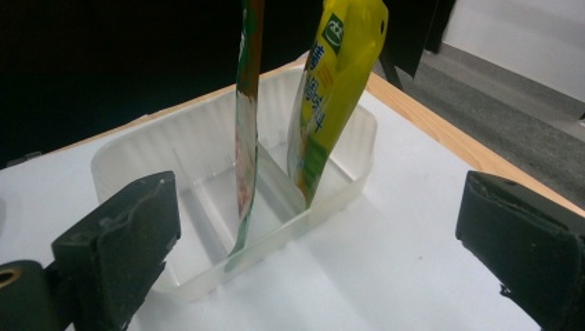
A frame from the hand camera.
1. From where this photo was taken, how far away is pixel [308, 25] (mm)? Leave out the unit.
1392
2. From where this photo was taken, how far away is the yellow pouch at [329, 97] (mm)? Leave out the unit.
209
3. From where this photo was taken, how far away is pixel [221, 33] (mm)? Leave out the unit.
1198
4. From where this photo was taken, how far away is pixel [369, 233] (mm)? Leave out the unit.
294
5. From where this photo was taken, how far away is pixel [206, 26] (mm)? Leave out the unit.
1151
